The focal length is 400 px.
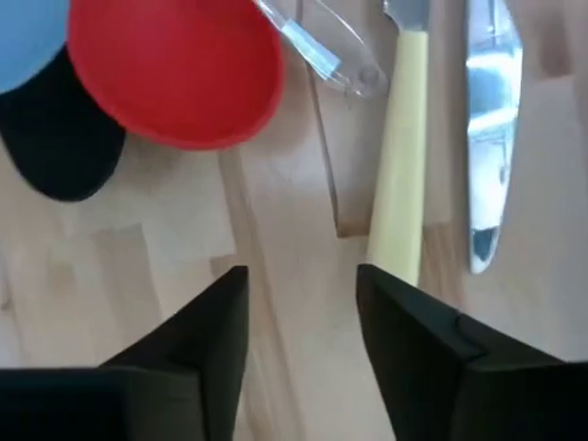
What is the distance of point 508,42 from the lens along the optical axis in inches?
5.38

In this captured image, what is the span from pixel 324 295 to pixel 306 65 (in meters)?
0.091

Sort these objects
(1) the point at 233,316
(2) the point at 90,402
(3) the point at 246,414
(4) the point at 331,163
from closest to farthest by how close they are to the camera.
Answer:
(2) the point at 90,402 → (1) the point at 233,316 → (4) the point at 331,163 → (3) the point at 246,414

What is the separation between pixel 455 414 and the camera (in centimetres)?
6.5

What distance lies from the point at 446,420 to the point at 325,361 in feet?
0.341

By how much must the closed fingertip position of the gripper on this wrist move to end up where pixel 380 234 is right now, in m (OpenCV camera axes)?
(0.027, -0.013, 0.037)

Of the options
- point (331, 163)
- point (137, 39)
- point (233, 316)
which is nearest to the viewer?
point (233, 316)

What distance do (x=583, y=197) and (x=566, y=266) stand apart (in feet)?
0.080

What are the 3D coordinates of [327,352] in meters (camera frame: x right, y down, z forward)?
(0.014, 0.054, 0.166)

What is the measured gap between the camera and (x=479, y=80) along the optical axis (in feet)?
0.459

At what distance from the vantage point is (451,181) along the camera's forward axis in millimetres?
148

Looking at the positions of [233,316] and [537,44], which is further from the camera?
[537,44]

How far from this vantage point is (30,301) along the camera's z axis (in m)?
0.197

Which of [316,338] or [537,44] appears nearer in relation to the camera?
[537,44]

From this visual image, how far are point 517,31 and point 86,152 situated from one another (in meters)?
0.160

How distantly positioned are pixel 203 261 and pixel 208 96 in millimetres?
74

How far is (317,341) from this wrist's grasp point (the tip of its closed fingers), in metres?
0.066

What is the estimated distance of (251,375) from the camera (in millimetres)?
175

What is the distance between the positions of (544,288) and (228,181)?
0.125m

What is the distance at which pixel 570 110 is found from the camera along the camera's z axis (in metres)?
0.137

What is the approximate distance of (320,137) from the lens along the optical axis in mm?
155

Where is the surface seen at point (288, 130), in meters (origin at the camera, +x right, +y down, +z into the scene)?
(-0.002, -0.036, 0.158)

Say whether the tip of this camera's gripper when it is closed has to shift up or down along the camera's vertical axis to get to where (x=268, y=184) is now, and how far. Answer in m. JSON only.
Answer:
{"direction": "up", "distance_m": 0.032}

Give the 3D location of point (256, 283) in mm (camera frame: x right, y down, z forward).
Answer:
(-16, 27, 169)

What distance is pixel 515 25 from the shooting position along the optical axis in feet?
0.449

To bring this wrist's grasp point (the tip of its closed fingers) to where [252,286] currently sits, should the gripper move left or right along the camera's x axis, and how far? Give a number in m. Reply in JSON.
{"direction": "left", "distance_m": 0.022}
